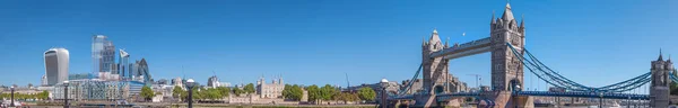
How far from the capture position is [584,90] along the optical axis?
243ft

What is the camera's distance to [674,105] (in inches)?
3068

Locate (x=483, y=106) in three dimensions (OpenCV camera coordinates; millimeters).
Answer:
(6378, 2326, 25516)

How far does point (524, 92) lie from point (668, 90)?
77.2ft

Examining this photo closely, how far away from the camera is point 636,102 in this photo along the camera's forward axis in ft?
257

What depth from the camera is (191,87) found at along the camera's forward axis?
26516 millimetres

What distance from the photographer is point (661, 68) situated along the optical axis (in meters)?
55.3

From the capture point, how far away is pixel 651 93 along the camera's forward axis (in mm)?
57969

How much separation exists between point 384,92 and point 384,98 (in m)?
0.68

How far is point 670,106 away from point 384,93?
5939cm

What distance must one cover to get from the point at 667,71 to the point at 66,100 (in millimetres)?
53509

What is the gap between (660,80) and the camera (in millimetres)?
56531

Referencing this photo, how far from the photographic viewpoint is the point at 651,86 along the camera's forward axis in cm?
5806

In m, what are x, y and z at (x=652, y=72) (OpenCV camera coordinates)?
(30.86, 1.83, 56.72)

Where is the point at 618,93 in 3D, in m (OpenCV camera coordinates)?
(32.72, 4.69, 67.44)

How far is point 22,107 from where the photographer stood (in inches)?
2549
